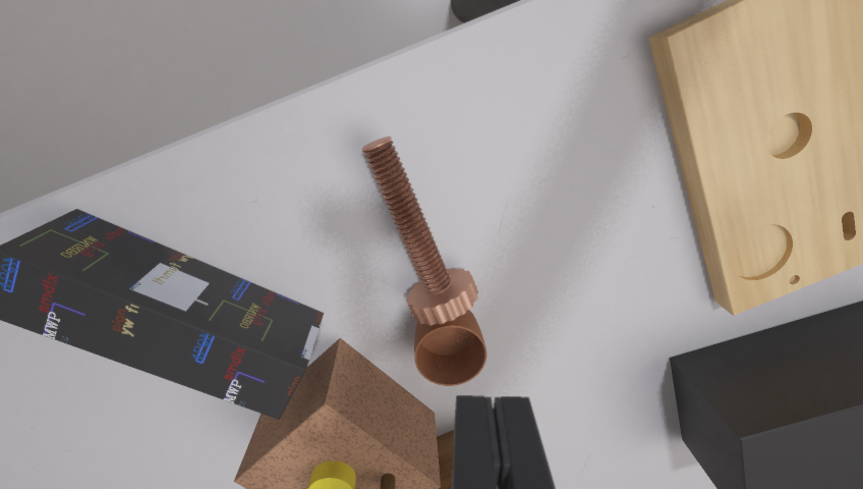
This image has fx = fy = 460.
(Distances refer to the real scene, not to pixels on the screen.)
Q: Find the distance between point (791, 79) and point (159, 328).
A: Roughly 12.6 in
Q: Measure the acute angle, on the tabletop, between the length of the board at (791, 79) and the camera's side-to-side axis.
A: Roughly 65°
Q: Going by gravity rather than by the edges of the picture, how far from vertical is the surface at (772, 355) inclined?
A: Roughly 0°
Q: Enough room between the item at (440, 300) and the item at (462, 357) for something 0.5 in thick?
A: No
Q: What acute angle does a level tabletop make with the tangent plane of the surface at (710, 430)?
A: Roughly 90°
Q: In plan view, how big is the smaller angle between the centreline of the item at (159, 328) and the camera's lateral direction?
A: Roughly 29°
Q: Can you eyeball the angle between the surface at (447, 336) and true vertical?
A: Roughly 90°
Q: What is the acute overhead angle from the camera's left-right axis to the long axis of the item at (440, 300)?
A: Roughly 69°
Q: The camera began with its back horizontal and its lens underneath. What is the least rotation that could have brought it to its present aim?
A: Roughly 23°
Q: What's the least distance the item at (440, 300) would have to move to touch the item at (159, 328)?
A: Roughly 2.1 in
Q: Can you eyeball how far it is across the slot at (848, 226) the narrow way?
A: Roughly 0.3 in
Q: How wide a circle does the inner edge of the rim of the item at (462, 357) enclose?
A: Roughly 1.5 in
